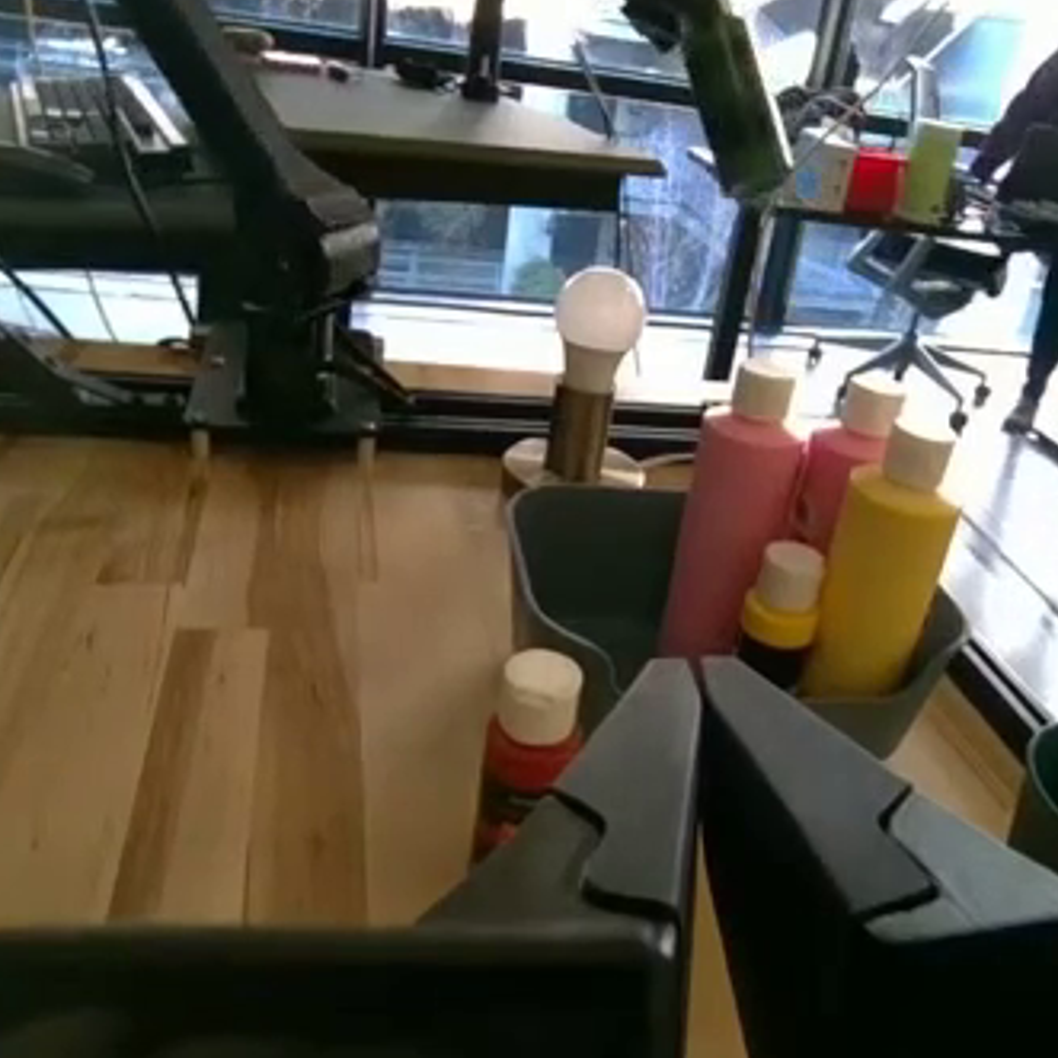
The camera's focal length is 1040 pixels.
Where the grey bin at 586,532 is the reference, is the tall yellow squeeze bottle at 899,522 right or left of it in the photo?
right
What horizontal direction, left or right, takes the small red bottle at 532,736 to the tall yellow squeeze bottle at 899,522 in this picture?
right
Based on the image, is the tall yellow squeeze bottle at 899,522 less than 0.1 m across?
yes
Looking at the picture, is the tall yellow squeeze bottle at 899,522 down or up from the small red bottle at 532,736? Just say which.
up
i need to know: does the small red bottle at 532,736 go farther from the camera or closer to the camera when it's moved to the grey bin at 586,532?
farther
